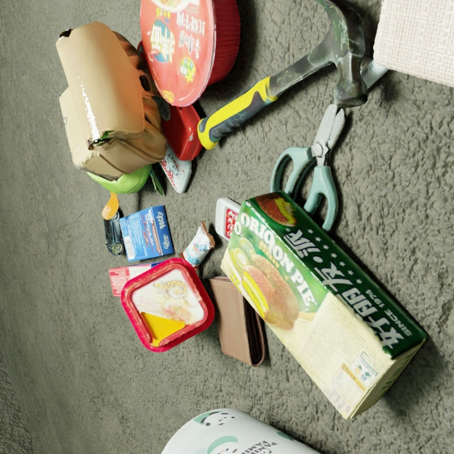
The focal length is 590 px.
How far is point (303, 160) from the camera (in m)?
0.652
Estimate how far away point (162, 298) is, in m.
0.838
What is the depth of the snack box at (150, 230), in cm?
105.6
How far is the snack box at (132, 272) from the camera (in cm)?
105.9
